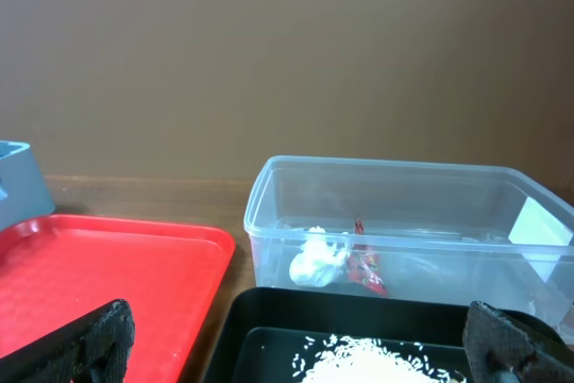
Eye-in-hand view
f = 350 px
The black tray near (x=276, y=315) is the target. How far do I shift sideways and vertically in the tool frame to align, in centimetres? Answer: Left by 2.1 centimetres / down by 16.7 centimetres.
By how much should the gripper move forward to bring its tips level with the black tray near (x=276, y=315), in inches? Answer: About 6.7 inches.
